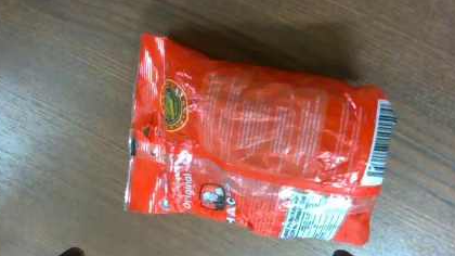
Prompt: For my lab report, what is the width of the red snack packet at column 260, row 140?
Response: ~8.8 centimetres

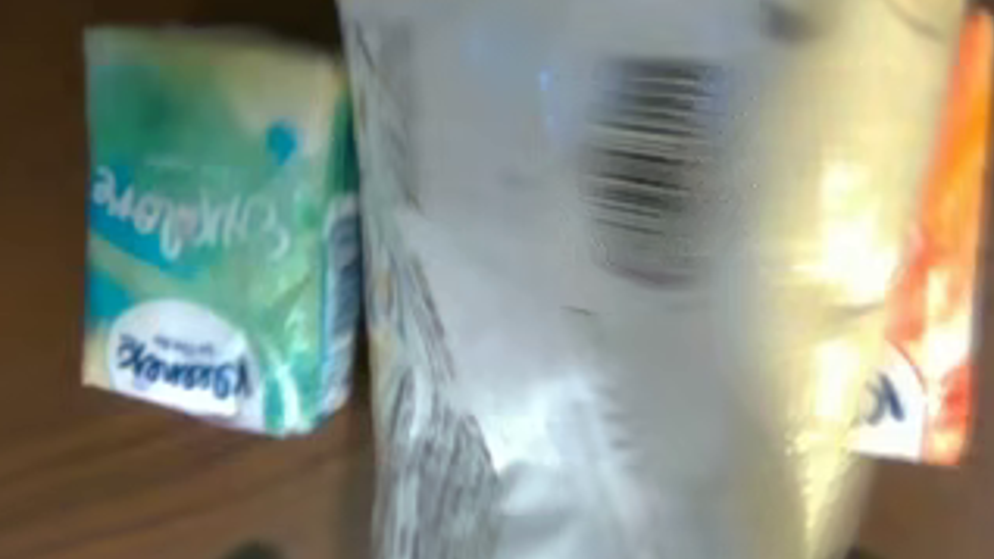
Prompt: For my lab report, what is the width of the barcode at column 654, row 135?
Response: ~1.7 centimetres

